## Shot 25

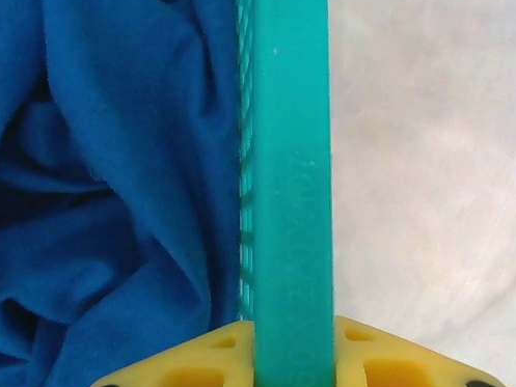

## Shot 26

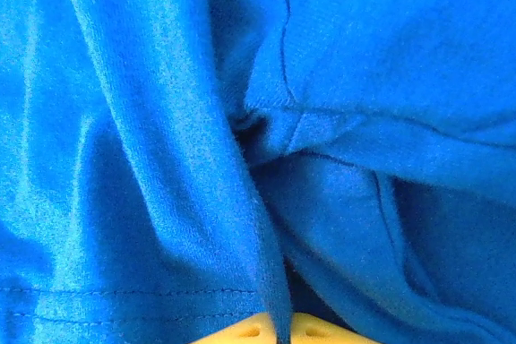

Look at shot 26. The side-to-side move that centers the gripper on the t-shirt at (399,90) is 1.8 cm to the right.
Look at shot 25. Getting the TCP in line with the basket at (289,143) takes 0.1 cm to the left and 5.0 cm up.
